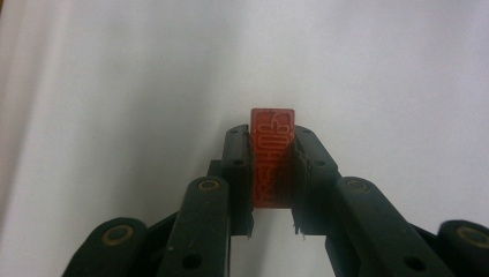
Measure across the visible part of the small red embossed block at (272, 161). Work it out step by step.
Actual size ≈ 3.6 cm
Edges: (272, 109), (272, 207)
Size in the image = 207 - 109 = 98 px
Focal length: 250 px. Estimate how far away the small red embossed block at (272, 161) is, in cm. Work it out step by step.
Depth = focal length * actual size / size in the image = 250 * 3.6 / 98 = 9.2 cm
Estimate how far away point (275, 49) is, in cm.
12.9
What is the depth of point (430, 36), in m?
0.127
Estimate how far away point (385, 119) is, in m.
0.128
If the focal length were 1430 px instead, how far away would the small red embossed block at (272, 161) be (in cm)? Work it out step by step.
Depth = focal length * actual size / size in the image = 1430 * 3.6 / 98 = 52.5 cm
